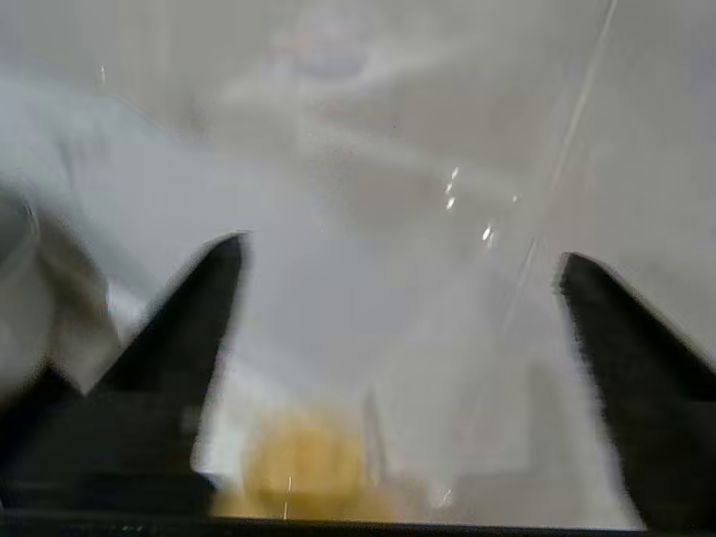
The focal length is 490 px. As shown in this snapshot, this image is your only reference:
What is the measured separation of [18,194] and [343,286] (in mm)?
273

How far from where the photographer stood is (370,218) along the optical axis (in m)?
0.249

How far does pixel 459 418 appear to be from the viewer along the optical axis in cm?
28.0

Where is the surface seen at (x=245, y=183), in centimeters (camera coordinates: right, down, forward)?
(-6.5, -4.9, 28.0)

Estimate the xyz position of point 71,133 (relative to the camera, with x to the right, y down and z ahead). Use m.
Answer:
(-0.200, -0.095, 0.339)

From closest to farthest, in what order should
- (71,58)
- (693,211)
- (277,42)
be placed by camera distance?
1. (693,211)
2. (277,42)
3. (71,58)

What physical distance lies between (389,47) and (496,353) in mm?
155

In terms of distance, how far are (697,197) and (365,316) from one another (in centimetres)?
16.9

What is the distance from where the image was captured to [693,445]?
0.069m

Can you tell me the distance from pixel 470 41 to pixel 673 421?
0.559ft

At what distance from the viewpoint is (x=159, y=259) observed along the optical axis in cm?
34.4

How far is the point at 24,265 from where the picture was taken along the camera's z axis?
330 millimetres

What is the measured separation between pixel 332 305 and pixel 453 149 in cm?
11.9

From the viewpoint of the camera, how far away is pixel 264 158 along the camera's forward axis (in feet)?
0.876

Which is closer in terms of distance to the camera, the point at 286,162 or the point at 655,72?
the point at 655,72

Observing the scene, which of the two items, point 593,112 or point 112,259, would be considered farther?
point 112,259

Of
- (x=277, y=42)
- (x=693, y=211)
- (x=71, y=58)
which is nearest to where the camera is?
(x=693, y=211)

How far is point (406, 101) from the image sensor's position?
0.717 ft

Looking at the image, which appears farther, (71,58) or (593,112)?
(71,58)

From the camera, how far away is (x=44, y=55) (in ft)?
1.062

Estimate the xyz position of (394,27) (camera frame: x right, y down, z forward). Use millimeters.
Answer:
(16, -104, 210)

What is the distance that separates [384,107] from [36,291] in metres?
0.287

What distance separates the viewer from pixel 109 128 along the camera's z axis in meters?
0.318
